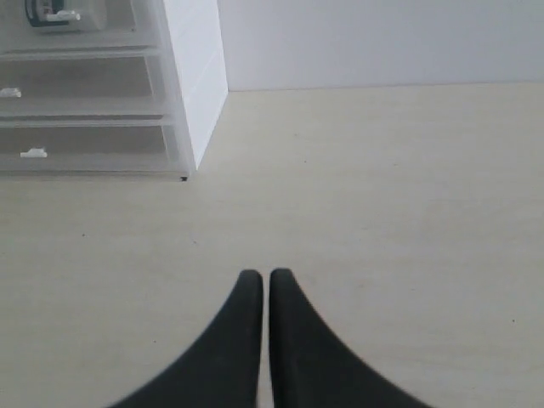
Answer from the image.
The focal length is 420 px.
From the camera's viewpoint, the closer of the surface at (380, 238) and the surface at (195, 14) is the surface at (380, 238).
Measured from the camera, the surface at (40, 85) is 17 inches away.
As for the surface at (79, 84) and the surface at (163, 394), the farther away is the surface at (79, 84).
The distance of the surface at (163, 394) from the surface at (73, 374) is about 10 inches.
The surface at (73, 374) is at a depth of 11 inches.
